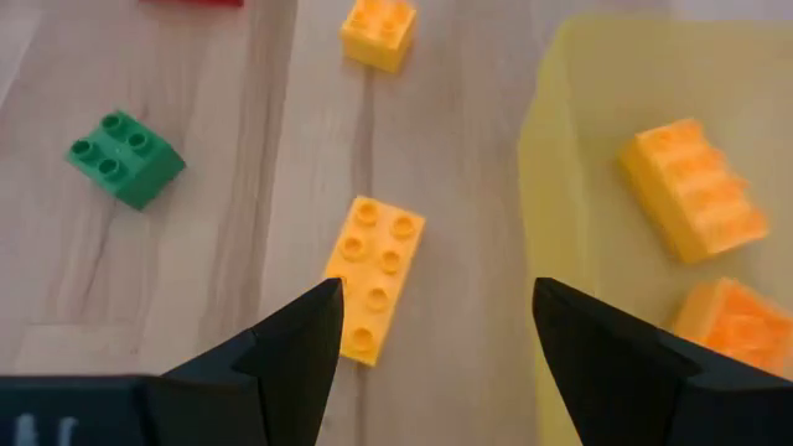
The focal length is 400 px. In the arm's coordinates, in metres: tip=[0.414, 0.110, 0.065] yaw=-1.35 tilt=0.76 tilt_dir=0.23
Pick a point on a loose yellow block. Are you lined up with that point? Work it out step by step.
Loose yellow block: at (376, 279)
Spot straight below the gripper: (424, 329)
Gap right in the picture ≈ -0.020 m
Gap up in the picture ≈ 0.016 m
Picture right, in the arm's axes = (cos(yaw), sin(yaw)) = (cos(-1.35), sin(-1.35)) = (0.219, -0.976)
Picture up, in the arm's axes = (-sin(yaw), cos(yaw)) = (0.976, 0.219)
Move = gap right × picture right + gap up × picture up = -0.020 × (0.219, -0.976) + 0.016 × (0.976, 0.219) = (0.011, 0.023) m
Goal = tip + move = (0.414, 0.110) + (0.011, 0.023) = (0.425, 0.133) m
Length of the move = √(0.011² + 0.023²) = 0.025 m
Lined up (within 0.02 m)? 0.025 ≥ 0.02, so no
